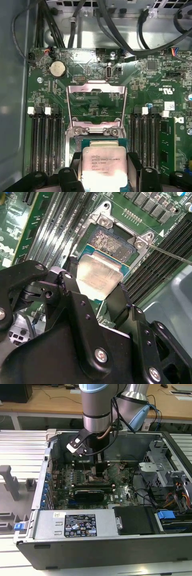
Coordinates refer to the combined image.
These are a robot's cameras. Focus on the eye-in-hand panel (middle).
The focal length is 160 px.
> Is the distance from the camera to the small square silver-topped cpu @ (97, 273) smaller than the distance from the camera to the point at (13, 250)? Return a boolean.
True
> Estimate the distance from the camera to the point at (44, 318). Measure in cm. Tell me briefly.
24.5 centimetres, roughly.
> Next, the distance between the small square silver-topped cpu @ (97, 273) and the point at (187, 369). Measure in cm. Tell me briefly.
Looks like 9.1 centimetres.
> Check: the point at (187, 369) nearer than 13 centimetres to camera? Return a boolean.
True
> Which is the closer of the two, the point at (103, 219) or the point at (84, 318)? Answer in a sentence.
It looks like the point at (84, 318) is nearer.
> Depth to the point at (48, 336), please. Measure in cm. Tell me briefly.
6.5 centimetres from the camera.
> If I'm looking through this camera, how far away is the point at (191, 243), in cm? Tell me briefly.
Approximately 17.6 centimetres.
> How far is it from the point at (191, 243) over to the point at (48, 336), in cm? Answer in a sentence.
It's about 17.9 centimetres.
